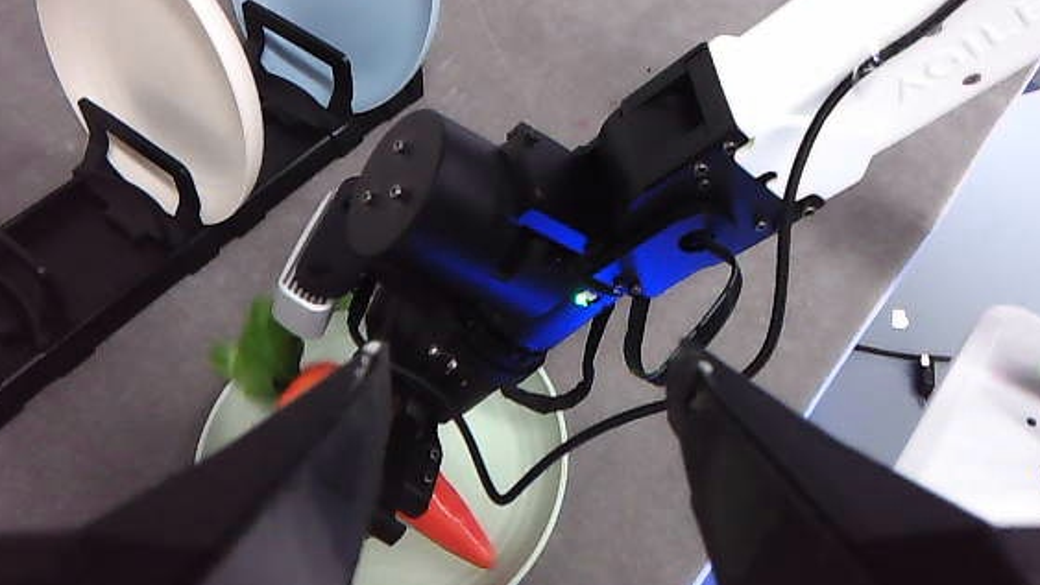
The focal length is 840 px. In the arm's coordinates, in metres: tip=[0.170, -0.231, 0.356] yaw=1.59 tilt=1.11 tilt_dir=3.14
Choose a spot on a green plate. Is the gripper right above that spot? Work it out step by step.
Green plate: at (520, 543)
Where the gripper would land: below the picture
Offset right in the picture ≈ 0.006 m
Offset up in the picture ≈ 0.103 m
Picture right, in the arm's axes = (cos(yaw), sin(yaw)) = (cos(1.59), sin(1.59)) = (-0.019, 1.000)
Picture up, in the arm's axes = (-sin(yaw), cos(yaw)) = (-1.000, -0.019)
Move = offset right · picture right + offset up · picture up = 0.006 · (-0.019, 1.000) + 0.103 · (-1.000, -0.019) = (-0.103, 0.004) m
Target = tip + move = (0.170, -0.231) + (-0.103, 0.004) = (0.067, -0.227) m
Distance to move = √((-0.103)² + 0.004²) = 0.103 m
Lined up (within 0.02 m)? 0.103 ≥ 0.02, so no
